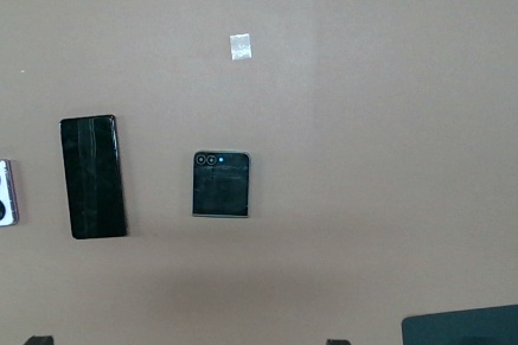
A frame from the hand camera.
The width of the phone seen at (89, 138) is 2.9 inches.
The phone seen at (89, 138) lies at roughly 23.0 inches from the camera.
Based on the photo, the length of the phone seen at (89, 138) is estimated at 6.1 inches.
